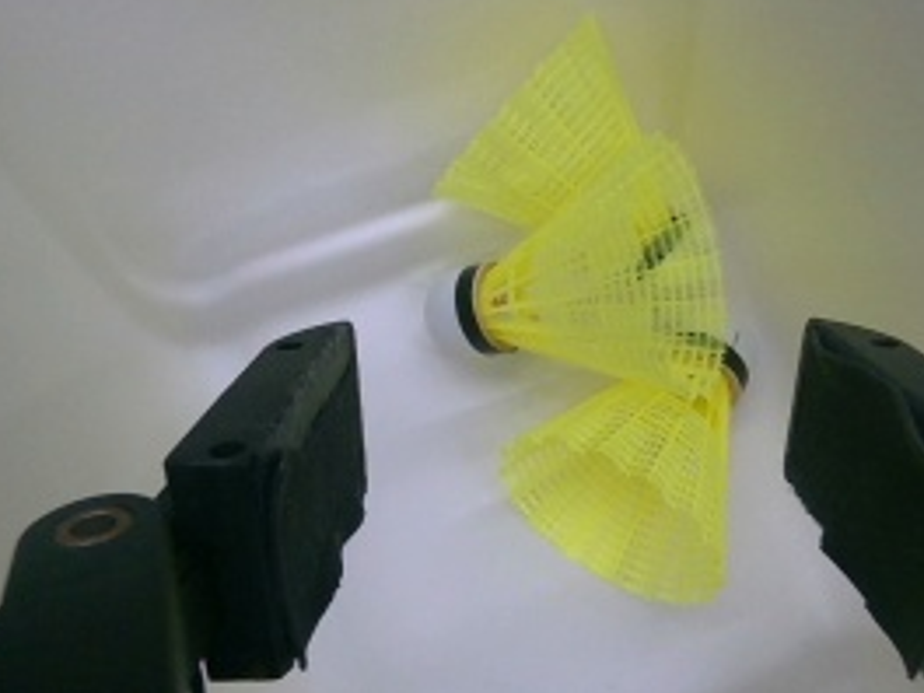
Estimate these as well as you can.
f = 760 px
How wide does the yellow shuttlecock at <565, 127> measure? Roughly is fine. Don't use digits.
Three centimetres
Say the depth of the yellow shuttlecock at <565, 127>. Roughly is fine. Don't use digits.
Twenty centimetres
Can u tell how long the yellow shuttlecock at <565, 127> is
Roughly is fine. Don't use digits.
Five centimetres
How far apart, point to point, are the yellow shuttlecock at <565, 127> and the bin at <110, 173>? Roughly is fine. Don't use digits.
Twelve centimetres
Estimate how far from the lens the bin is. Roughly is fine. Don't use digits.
Nineteen centimetres
